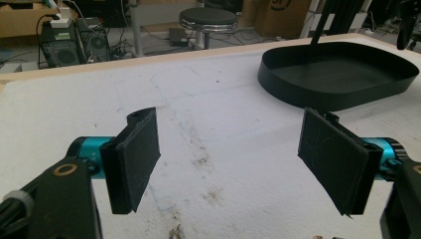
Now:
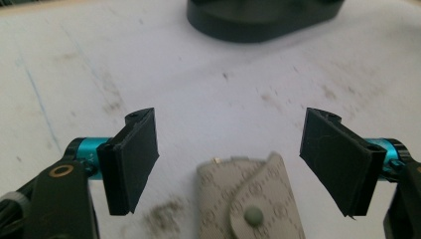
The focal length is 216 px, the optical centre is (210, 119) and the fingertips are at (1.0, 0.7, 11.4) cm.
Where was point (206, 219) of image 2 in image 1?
out of view
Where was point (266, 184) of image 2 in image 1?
out of view
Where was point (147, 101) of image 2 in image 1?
[231, 158]
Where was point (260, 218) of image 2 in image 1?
out of view
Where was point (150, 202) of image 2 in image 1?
out of view
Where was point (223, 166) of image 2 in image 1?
out of view
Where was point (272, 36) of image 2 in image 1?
[344, 106]
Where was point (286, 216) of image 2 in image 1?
out of view
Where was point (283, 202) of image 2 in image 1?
out of view
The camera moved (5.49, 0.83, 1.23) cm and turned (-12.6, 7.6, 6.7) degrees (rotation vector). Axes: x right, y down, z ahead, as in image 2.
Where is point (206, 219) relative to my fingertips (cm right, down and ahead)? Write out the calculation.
Same point in image 1: out of view, so can't triangulate
Depth ≈ 13.6 cm
Right of the camera = (x - centre x) × depth / focal length = (206 - 210) × 13.6 / 216 = -0.3 cm
Down from the camera = (y - centre y) × depth / focal length = (219 - 119) × 13.6 / 216 = 6.3 cm
Offset = (right, down, depth) - fingertips = (-0.3, 6.3, 13.6) - (1.0, 0.7, 11.4) = (-1.3, 5.6, 2.2) cm
Between the fingers? no
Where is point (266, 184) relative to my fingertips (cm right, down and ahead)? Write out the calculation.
Same point in image 1: out of view, so can't triangulate
Depth ≈ 14.6 cm
Right of the camera = (x - centre x) × depth / focal length = (266 - 210) × 14.6 / 216 = 3.8 cm
Down from the camera = (y - centre y) × depth / focal length = (184 - 119) × 14.6 / 216 = 4.4 cm
Offset = (right, down, depth) - fingertips = (3.8, 4.4, 14.6) - (1.0, 0.7, 11.4) = (2.8, 3.7, 3.2) cm
Between the fingers? no
